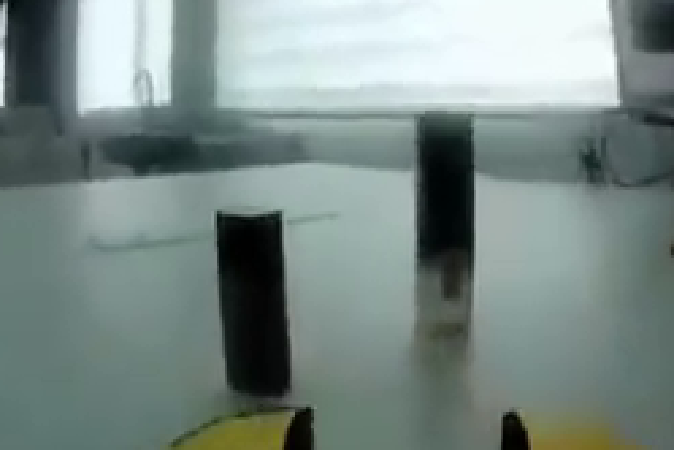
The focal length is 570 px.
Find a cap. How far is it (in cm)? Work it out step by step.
Pixel: (253, 299)
Edges: (221, 308), (286, 304)
Apparent span = √((286 - 221)² + (308 - 304)²) = 65 px
Physical span ≈ 2.8 cm
Depth = focal length · physical span / apparent span = 570 · 2.8 / 65 = 24.6 cm
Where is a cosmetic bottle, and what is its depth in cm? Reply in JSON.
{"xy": [442, 223], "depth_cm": 30.3}
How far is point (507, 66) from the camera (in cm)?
148.8
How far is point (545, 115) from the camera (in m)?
1.40
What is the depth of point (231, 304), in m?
0.23
